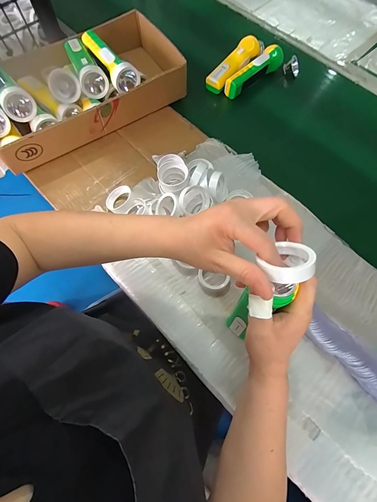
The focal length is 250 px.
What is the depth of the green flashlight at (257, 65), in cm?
58.6
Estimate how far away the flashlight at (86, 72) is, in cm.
50.3
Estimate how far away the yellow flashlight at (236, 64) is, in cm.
59.7
